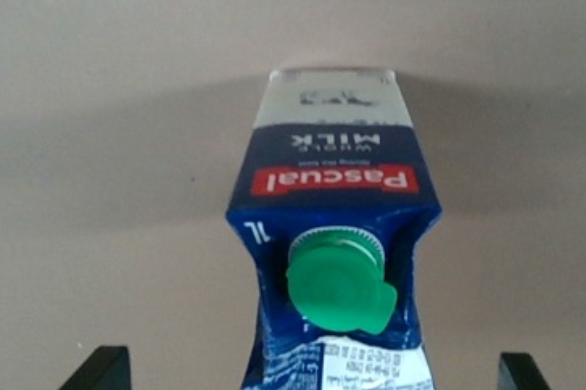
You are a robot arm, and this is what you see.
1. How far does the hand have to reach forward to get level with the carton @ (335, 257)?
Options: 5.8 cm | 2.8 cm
2.8 cm
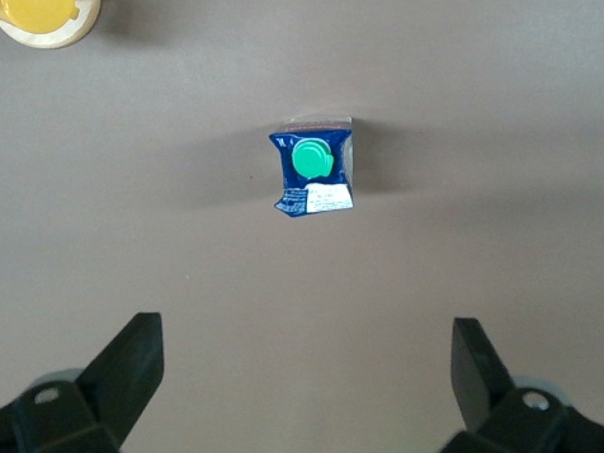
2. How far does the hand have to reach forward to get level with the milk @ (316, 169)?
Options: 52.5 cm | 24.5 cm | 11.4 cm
24.5 cm
